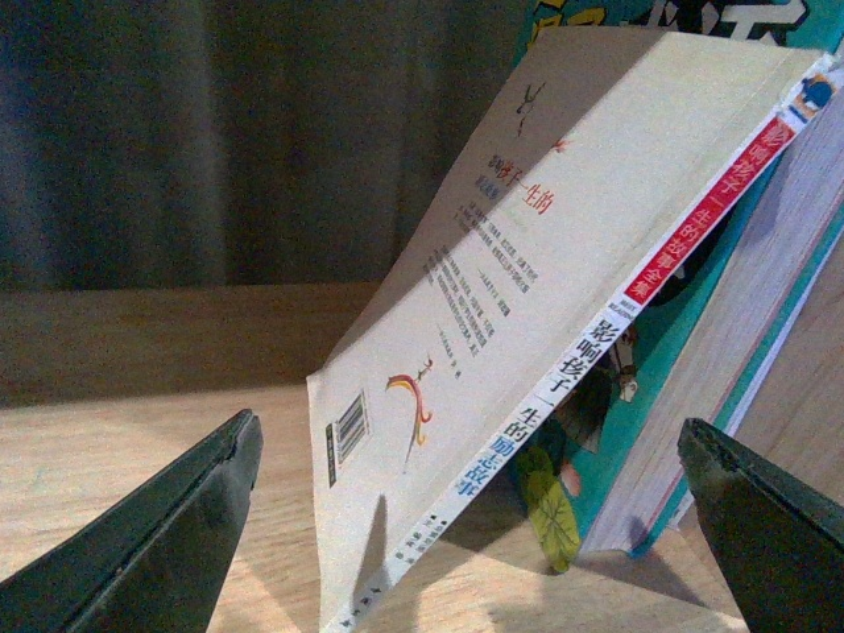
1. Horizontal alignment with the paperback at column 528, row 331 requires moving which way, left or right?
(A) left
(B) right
(B)
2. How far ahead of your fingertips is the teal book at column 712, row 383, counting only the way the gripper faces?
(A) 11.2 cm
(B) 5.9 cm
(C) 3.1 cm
(B)
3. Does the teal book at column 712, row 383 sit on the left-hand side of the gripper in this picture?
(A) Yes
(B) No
(B)
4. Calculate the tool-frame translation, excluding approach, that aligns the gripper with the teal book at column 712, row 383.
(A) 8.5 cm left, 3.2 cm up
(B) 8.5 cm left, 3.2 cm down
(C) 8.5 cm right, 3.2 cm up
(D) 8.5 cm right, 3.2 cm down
(D)
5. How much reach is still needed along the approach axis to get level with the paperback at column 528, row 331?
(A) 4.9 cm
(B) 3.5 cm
(A)
